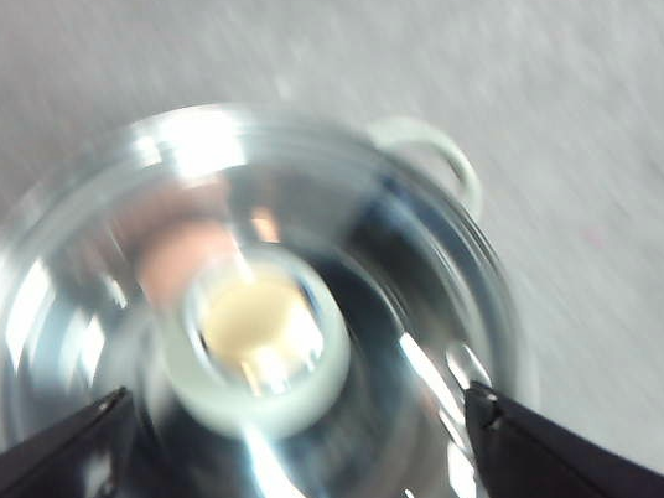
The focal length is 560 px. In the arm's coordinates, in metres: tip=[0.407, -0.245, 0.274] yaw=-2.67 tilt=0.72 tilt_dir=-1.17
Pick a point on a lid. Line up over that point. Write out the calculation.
Lid: at (245, 266)
Spot straight below the gripper: (278, 475)
Error right in the picture ≈ -0.018 m
Error up in the picture ≈ 0.064 m
Picture right, in the arm's axes = (cos(yaw), sin(yaw)) = (cos(-2.67), sin(-2.67)) = (-0.891, -0.454)
Picture up, in the arm's axes = (-sin(yaw), cos(yaw)) = (0.454, -0.891)
Move = error right × picture right + error up × picture up = -0.018 × (-0.891, -0.454) + 0.064 × (0.454, -0.891) = (0.045, -0.049) m
New position = tip + move = (0.407, -0.245) + (0.045, -0.049) = (0.452, -0.294) m
Length of the move = √(0.045² + (-0.049)²) = 0.067 m
Lined up before the move (within 0.02 m)? 0.067 ≥ 0.02, so no
